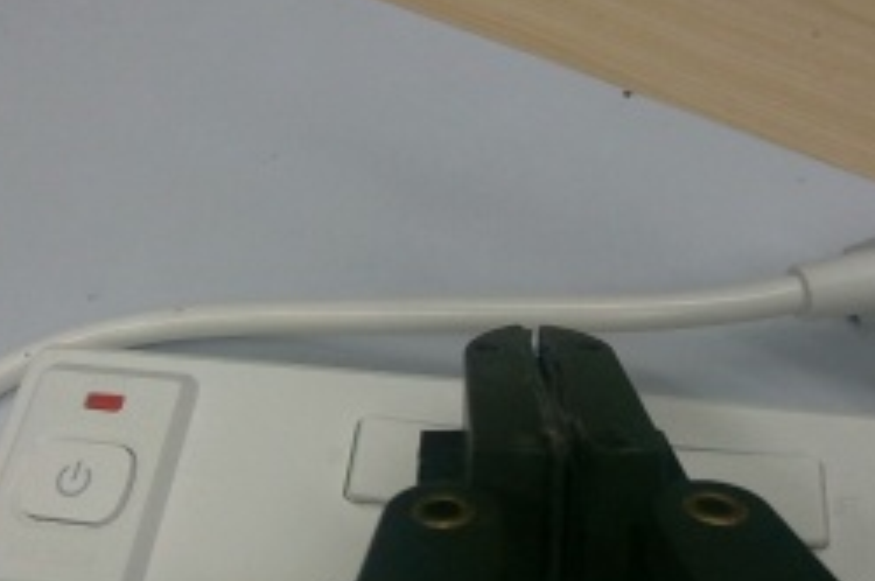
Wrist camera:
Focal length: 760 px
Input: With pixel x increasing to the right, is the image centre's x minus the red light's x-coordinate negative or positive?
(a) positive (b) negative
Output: (a)
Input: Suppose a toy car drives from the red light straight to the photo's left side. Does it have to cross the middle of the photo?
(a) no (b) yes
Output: (a)
